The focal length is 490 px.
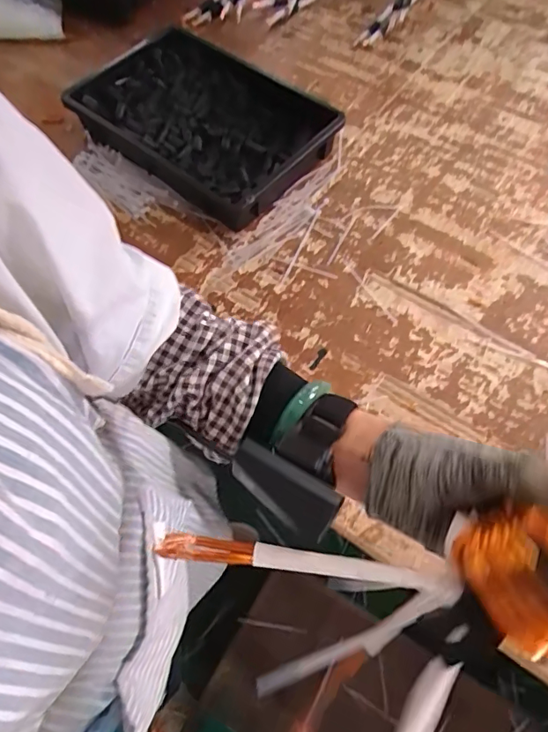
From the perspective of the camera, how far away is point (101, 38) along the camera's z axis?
974mm

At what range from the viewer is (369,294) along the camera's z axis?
656mm

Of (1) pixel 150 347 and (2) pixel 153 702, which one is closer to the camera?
(1) pixel 150 347

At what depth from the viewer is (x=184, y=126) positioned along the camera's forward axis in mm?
794

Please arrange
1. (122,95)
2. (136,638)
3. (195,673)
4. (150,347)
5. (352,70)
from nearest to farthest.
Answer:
(150,347) → (136,638) → (122,95) → (352,70) → (195,673)

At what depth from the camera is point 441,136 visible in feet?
2.658

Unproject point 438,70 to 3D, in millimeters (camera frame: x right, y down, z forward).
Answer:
(300, -539, 901)

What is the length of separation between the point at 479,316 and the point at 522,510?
0.448m

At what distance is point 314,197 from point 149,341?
505mm

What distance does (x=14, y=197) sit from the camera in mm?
222

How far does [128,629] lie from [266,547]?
0.491 ft

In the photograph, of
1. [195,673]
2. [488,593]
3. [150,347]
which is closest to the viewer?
[488,593]

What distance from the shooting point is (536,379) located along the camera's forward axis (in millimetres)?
589

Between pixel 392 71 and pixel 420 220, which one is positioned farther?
pixel 392 71

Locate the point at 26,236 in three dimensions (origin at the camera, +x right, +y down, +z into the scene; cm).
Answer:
(-11.6, -6.1, 23.2)

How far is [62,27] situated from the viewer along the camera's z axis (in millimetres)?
969

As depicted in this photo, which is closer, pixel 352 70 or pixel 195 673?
pixel 352 70

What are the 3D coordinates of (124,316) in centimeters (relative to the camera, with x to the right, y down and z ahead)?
(-9.1, -3.0, 30.1)

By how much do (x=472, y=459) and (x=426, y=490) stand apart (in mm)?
35

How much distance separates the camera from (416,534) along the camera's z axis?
30.6 cm

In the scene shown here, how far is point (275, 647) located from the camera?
3.128ft

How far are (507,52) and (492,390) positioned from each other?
27.69 inches

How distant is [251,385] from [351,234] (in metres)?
0.449
